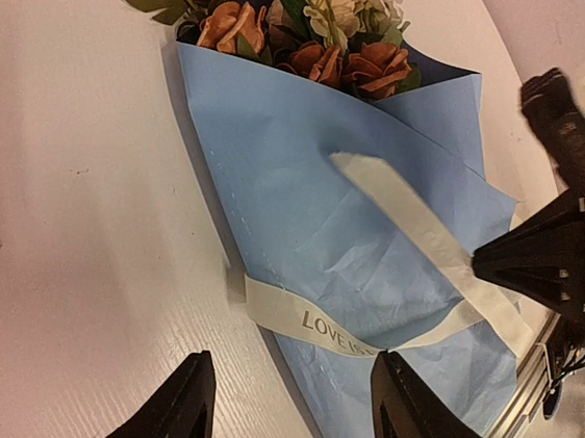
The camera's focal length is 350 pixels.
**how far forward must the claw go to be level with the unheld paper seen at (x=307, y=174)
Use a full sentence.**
Along where the gripper points, the separation between its tips and the unheld paper seen at (x=307, y=174) is 129 mm.

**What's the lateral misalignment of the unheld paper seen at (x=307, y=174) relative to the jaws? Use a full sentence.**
The side offset from the fingertips to the unheld paper seen at (x=307, y=174) works out to 5 mm right.

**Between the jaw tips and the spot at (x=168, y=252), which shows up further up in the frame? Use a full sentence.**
The spot at (x=168, y=252) is further up in the frame.

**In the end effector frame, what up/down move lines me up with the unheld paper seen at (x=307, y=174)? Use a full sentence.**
In the end effector frame, the vertical misalignment between the approach axis and the unheld paper seen at (x=307, y=174) is 5 mm up.

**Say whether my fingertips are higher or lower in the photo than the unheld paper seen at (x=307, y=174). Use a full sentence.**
In the photo, the fingertips appear lower than the unheld paper seen at (x=307, y=174).

